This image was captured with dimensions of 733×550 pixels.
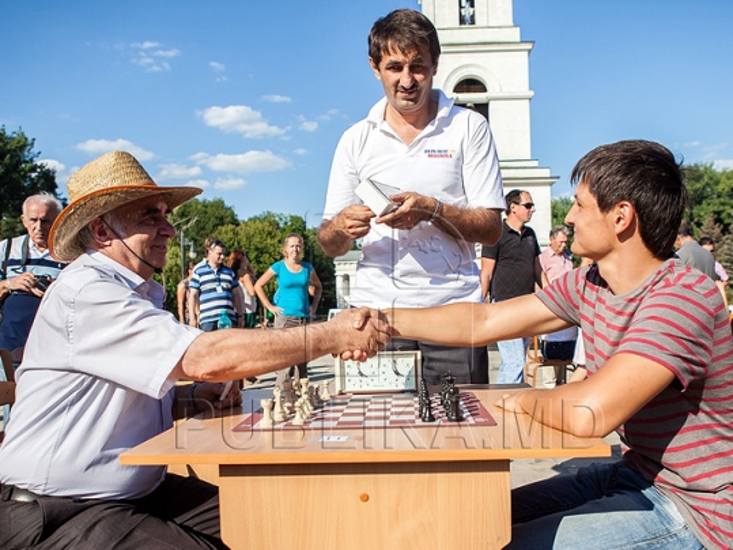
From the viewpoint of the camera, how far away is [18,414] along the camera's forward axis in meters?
2.07

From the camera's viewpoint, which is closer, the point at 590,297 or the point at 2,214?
the point at 590,297

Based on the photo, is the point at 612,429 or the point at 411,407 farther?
the point at 411,407

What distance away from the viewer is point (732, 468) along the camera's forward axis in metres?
1.86

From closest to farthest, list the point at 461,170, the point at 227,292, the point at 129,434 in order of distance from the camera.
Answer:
1. the point at 129,434
2. the point at 461,170
3. the point at 227,292

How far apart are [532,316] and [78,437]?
5.29 feet

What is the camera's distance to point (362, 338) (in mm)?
2351

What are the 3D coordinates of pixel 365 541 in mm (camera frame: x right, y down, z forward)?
(-3, 686, 1747)

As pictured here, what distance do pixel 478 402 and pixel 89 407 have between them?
127 centimetres

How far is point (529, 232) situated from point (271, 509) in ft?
19.5

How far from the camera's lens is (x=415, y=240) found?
2962 mm

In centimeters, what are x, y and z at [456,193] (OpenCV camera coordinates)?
(41, -37, 309)

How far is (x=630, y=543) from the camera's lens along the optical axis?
1.81 meters

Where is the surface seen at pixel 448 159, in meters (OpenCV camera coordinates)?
(0.37, -0.52, 3.03)

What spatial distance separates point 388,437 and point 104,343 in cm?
87

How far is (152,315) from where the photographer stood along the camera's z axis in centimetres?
204

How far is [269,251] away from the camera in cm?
4028

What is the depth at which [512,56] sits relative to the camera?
1094 inches

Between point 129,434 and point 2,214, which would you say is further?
point 2,214

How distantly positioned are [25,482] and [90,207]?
871 millimetres

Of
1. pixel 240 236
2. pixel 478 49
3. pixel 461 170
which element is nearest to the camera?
pixel 461 170

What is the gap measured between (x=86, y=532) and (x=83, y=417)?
33cm

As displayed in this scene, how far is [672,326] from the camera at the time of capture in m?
1.80
